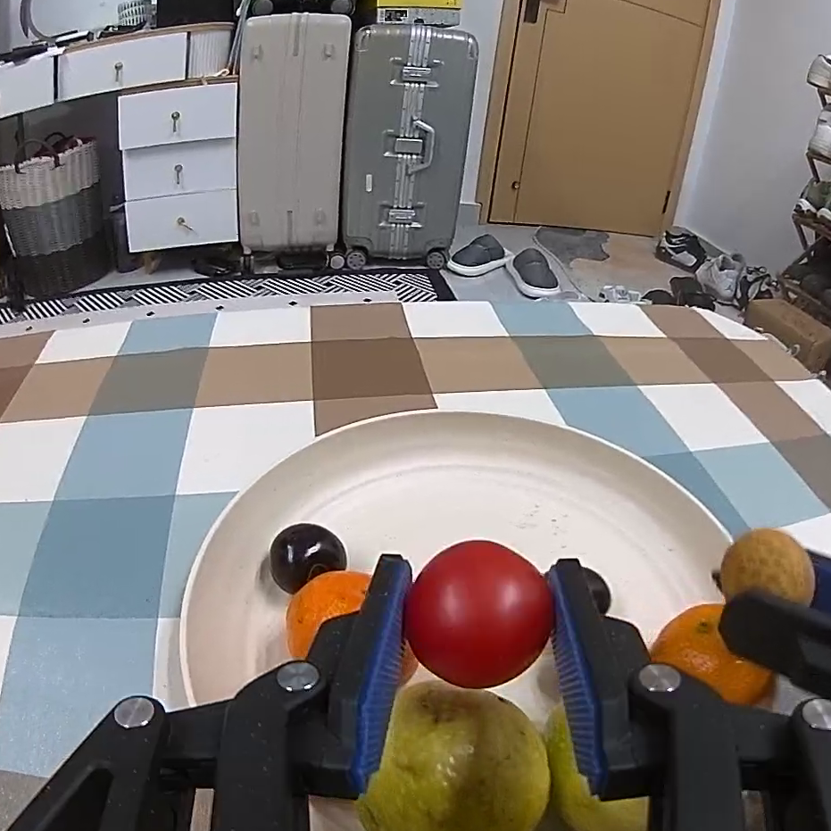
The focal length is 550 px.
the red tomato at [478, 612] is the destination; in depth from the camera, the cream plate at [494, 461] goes closer
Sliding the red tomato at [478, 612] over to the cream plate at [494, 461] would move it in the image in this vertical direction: up.
